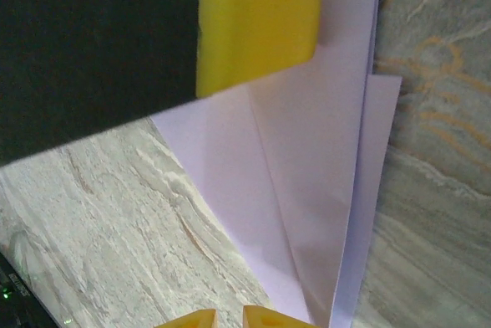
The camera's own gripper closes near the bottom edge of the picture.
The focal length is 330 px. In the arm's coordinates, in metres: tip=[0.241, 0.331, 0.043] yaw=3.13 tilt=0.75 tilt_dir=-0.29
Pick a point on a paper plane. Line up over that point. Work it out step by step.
Paper plane: at (309, 207)
Going straight down, the gripper lands at: (283, 286)
Offset right in the image ~ 0.010 m
Offset up in the image ~ 0.031 m
Image right, in the arm's axes = (cos(yaw), sin(yaw)) = (cos(3.13), sin(3.13)) = (-1.000, 0.012)
Image up, in the arm's axes = (-sin(yaw), cos(yaw)) = (-0.012, -1.000)
Move = offset right * image right + offset up * image up = 0.010 * (-1.000, 0.012) + 0.031 * (-0.012, -1.000) = (-0.010, -0.031) m
Goal = tip + move = (0.241, 0.331) + (-0.010, -0.031) = (0.231, 0.300) m
Distance to move = sqrt((-0.010)**2 + (-0.031)**2) = 0.033 m
Lined up before the move (within 0.02 m)? 0.033 >= 0.02, so no
